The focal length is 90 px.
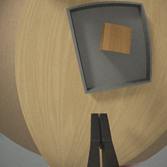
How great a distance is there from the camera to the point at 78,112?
6.85 inches

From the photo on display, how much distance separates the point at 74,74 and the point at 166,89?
0.685 feet

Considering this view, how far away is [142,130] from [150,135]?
0.080 meters

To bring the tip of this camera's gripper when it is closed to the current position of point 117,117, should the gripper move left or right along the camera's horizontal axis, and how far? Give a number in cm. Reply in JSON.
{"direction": "right", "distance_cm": 5.7}

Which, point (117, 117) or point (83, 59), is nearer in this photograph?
point (83, 59)

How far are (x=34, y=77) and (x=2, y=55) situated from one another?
1.694 meters

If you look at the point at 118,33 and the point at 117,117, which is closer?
the point at 118,33

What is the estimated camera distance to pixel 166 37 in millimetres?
94

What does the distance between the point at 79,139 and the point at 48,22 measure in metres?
0.290

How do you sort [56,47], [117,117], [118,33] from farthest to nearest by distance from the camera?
[117,117] > [56,47] > [118,33]

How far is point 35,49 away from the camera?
130mm

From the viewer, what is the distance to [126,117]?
0.172 meters

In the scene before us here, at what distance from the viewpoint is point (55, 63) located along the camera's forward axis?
5.45 inches

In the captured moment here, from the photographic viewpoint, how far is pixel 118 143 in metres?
0.221

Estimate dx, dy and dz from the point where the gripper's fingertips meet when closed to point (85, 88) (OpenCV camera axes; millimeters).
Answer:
(-15, -35, 39)

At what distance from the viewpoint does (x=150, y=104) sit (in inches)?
6.02

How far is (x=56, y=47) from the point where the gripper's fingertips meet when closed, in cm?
12.1

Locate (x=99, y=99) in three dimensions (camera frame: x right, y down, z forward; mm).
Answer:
(30, 30, 158)

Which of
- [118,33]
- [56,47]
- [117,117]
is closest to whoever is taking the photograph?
[118,33]

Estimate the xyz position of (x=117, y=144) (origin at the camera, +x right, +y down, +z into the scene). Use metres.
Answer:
(0.111, 0.205, 0.224)

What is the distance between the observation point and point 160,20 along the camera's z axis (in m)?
0.084

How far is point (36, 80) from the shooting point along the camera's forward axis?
155 mm

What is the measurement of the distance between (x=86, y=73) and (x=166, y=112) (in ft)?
0.831

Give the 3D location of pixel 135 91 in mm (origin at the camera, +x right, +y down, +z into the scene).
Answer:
(99, 15, 145)
